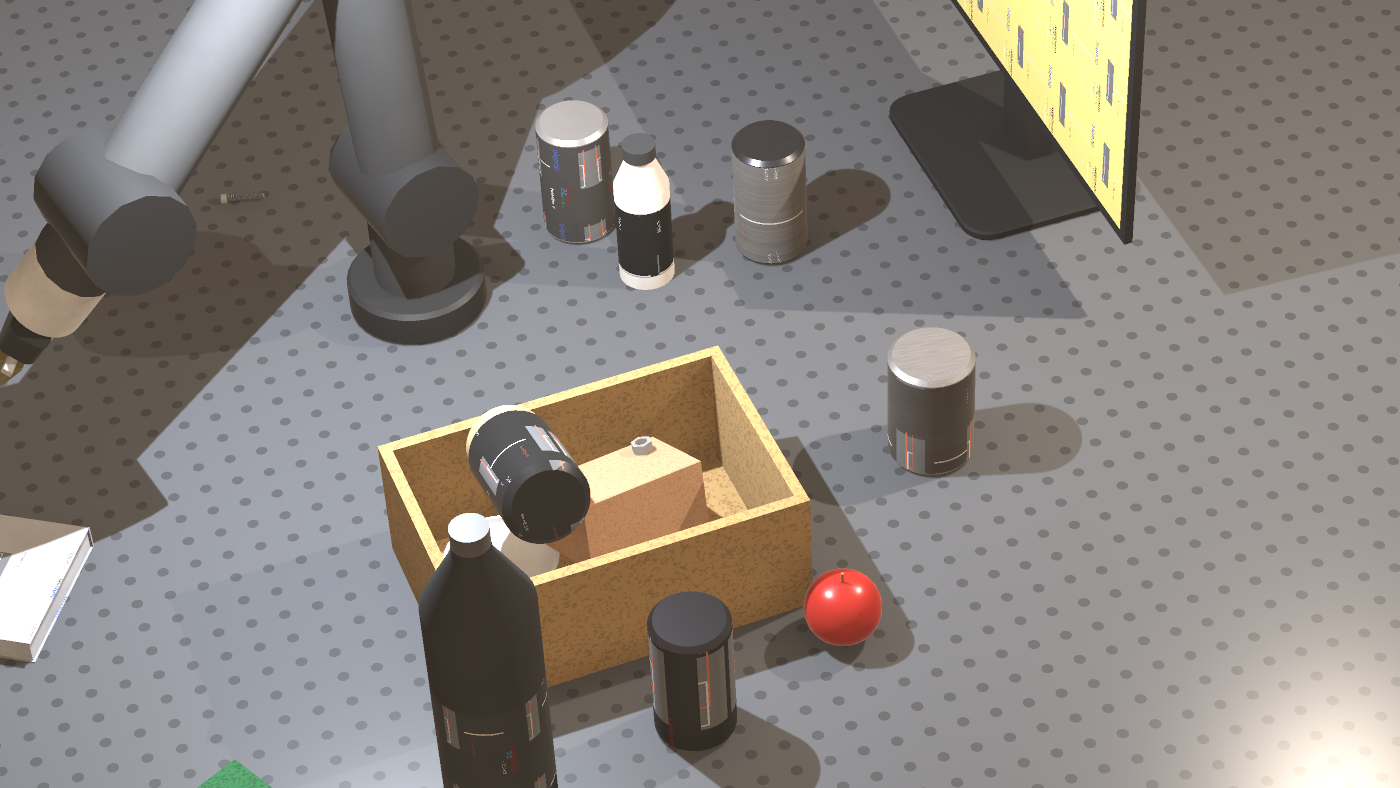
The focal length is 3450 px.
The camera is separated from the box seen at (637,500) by 2.81 m.
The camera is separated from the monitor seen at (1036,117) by 3.14 m.
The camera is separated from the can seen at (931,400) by 2.88 m.
